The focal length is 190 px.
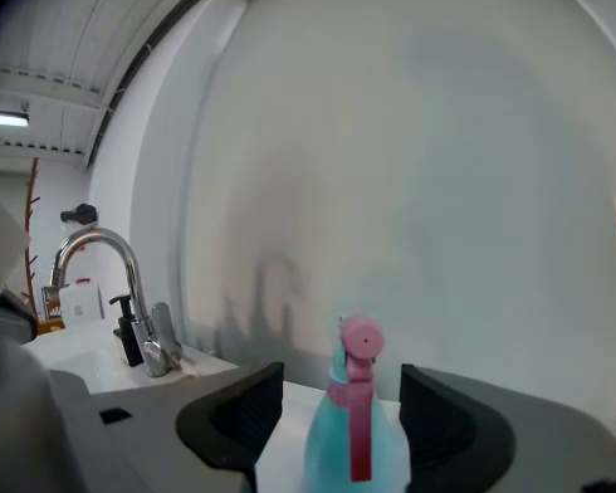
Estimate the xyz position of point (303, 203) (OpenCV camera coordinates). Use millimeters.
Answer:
(-9, -83, 368)

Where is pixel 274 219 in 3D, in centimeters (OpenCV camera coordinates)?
(-6.8, -5.6, 39.6)

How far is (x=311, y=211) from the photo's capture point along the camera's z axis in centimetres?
36.0

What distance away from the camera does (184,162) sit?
23.33 inches

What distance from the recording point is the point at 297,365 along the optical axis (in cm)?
35.8

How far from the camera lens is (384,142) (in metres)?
0.305

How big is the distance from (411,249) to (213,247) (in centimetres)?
45.9

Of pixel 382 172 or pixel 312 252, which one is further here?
pixel 312 252

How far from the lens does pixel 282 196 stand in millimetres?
390

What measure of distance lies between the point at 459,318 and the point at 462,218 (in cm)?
16.7

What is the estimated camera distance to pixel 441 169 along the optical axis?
25.9 cm

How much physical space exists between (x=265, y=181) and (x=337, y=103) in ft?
0.722

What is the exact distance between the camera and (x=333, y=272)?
0.334 meters

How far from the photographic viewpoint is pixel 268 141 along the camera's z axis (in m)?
0.419

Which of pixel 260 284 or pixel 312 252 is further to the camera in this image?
pixel 260 284

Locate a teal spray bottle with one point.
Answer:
[345, 464]

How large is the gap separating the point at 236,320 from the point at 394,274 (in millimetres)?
373

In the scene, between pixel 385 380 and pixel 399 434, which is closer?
pixel 399 434
